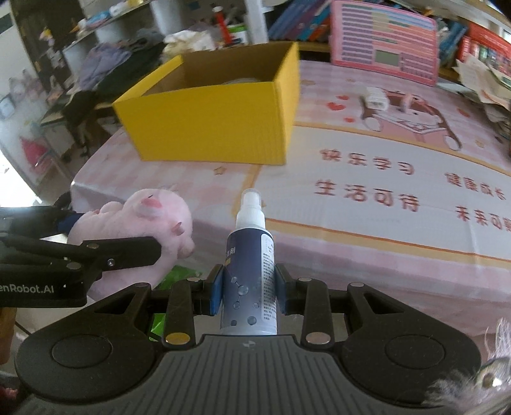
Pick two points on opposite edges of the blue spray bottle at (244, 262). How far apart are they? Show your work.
Real size: about 2.8 cm
Opposite edges: (225, 262), (274, 262)
Apparent size = 274 - 225 = 49 px
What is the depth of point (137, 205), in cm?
14.3
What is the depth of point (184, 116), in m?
0.274
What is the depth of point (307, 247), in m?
0.234
